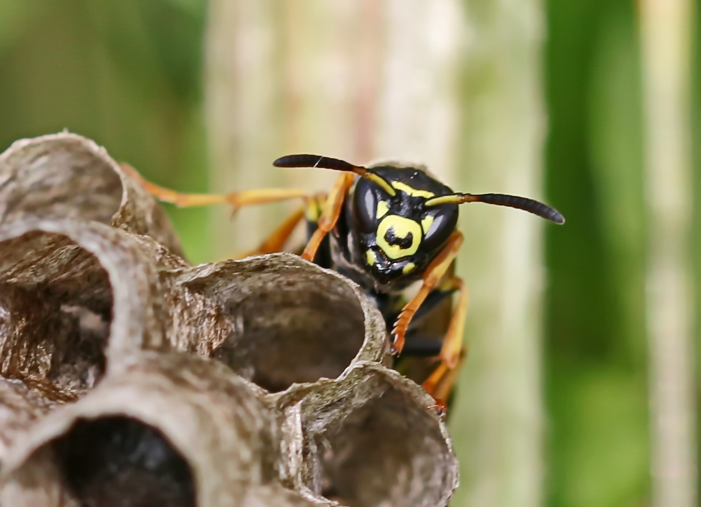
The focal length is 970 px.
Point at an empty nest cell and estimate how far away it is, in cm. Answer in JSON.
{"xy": [286, 321], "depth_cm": 3.1}
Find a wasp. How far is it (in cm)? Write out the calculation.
Pixel: (384, 245)
Edges: (136, 175), (465, 294)
Size in pixels = √((465 - 136)² + (294 - 175)²) = 350 px
Actual size ≈ 1.1 cm
Distance = focal length × actual size / size in pixels = 970 × 1.1 / 350 = 3.0 cm
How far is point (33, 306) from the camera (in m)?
0.03
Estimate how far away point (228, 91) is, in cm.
4.4
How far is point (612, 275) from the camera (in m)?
0.04
